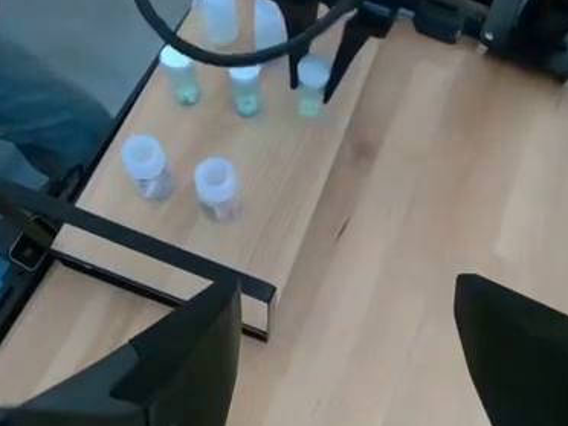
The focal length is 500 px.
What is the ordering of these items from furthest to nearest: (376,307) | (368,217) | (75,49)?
(75,49) > (368,217) > (376,307)

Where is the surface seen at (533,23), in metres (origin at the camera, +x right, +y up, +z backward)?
(0.277, 0.210, -0.527)

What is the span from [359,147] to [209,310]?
1.482ft

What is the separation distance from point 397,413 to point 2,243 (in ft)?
1.210

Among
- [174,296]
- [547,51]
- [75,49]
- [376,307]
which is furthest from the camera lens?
[75,49]

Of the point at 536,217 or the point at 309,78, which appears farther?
the point at 536,217

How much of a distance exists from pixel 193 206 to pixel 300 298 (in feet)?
0.427

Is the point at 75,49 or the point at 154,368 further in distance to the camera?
the point at 75,49

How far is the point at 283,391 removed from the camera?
42.8cm

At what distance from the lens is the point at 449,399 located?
1.394 ft

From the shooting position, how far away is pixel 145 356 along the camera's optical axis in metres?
0.069

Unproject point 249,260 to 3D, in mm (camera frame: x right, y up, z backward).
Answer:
(-29, -41, -426)

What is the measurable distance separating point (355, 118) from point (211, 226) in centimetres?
20.6

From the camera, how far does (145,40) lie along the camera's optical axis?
5.386ft

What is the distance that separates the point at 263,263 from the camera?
1.393ft

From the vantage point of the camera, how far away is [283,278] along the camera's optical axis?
1.374 ft

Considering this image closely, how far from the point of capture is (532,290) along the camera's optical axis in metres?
0.461

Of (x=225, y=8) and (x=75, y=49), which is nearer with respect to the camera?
(x=225, y=8)

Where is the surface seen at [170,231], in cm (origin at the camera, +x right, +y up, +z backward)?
(-10.0, -1.6, -43.7)

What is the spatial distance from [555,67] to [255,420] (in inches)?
19.08

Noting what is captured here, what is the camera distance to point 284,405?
42.3 centimetres

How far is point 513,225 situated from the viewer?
1.597ft

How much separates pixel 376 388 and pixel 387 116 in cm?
28.4
